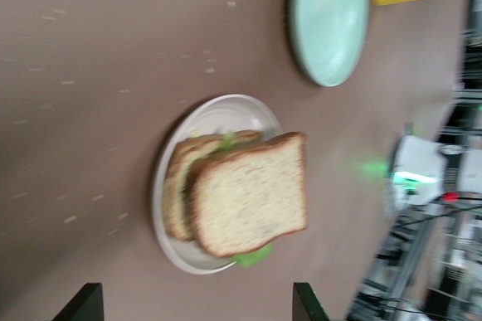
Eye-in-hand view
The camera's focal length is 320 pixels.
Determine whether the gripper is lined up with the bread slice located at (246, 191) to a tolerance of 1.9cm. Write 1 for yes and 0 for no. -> 0
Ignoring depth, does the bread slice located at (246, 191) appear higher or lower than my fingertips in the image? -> Higher.
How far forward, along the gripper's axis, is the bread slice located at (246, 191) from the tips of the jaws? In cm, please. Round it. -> 17cm.
